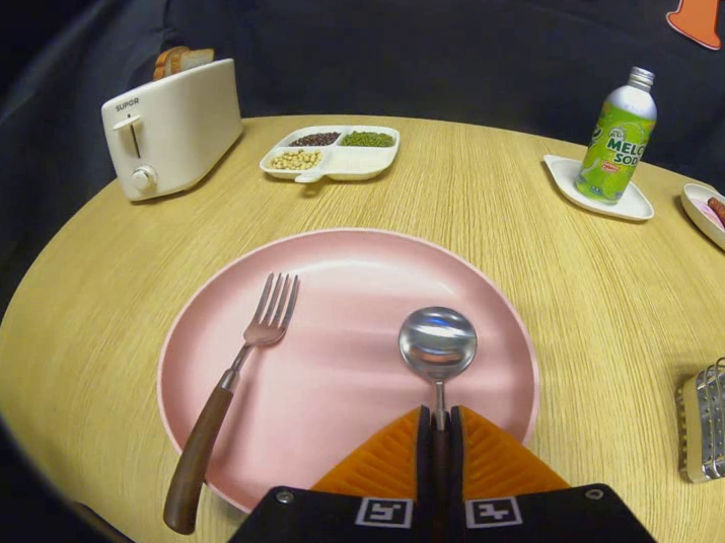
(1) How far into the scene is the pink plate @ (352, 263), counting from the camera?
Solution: Approx. 23.0 centimetres
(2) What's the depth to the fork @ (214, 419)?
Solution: Approx. 12.7 centimetres
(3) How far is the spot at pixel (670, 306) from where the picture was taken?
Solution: Approx. 18.6 centimetres
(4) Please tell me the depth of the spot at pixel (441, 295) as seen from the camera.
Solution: Approx. 20.4 centimetres
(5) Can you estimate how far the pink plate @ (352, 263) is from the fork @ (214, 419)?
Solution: Approx. 14.6 centimetres
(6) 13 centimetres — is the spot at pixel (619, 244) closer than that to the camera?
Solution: Nope
